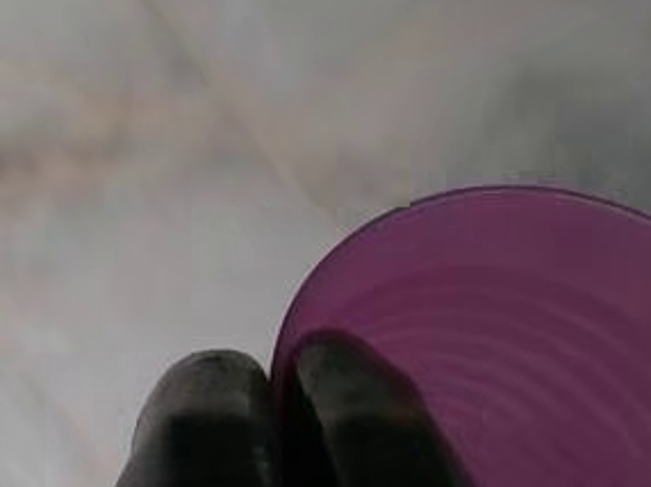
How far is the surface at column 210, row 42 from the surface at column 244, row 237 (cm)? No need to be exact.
14 cm.

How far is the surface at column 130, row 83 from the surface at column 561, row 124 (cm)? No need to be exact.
30 cm.

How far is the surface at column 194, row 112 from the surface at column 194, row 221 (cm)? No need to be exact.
8 cm.

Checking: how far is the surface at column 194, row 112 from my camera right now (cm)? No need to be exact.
64 cm.

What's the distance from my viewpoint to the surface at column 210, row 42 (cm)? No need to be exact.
65 cm.

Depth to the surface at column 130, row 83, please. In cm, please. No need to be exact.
64 cm.

